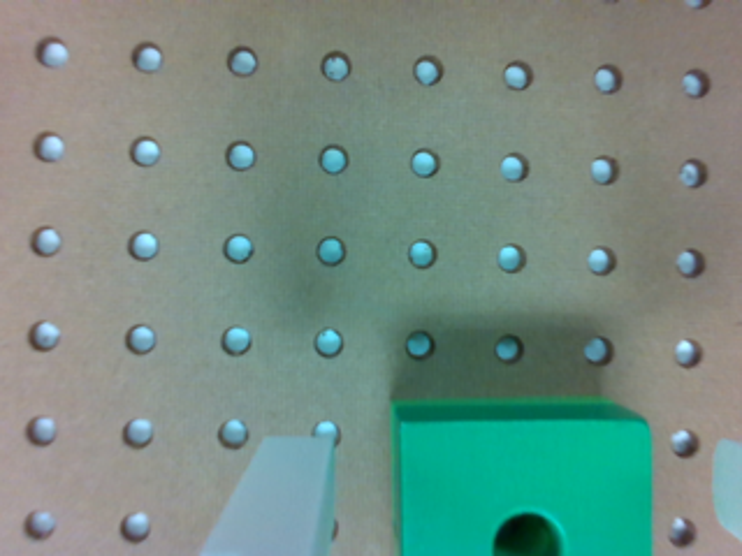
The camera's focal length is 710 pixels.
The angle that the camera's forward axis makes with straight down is 3°.
